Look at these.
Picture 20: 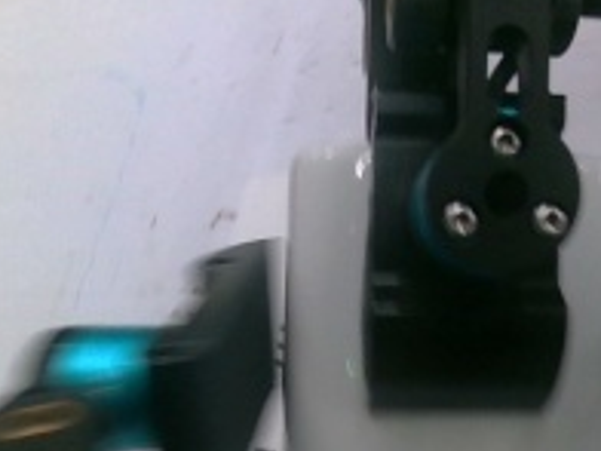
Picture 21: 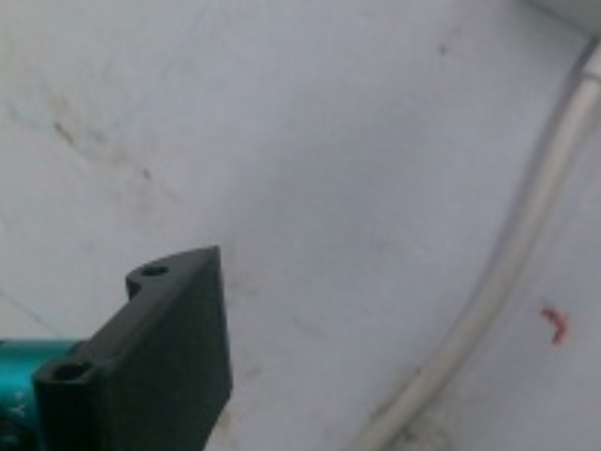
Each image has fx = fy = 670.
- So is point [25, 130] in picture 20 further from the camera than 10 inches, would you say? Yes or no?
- Yes.
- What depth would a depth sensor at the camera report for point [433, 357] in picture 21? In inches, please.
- 7.8 inches.
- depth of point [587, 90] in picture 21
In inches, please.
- 7.4 inches.
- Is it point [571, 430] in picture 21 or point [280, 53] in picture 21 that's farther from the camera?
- Point [280, 53] in picture 21.
